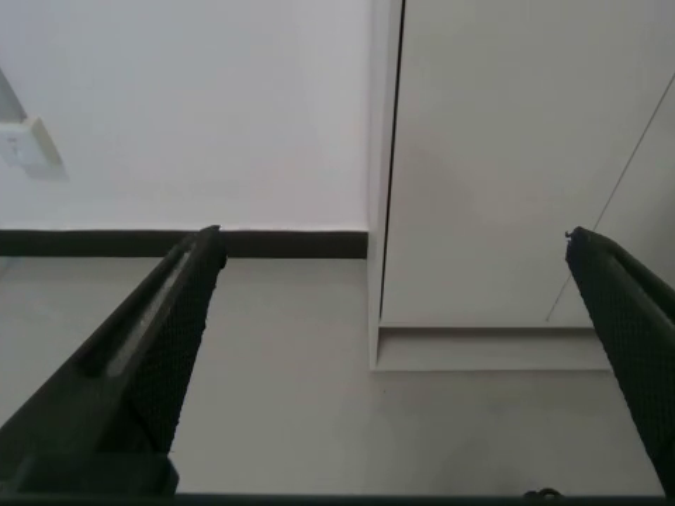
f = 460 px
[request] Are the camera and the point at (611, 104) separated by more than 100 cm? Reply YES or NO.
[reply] NO
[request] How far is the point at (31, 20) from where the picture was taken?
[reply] 63.7 cm
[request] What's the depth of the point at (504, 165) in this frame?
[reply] 45.4 cm
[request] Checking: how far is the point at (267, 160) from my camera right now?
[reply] 77.7 cm
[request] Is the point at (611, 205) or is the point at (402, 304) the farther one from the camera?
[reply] The point at (402, 304)
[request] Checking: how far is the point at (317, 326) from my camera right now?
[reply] 82.1 cm
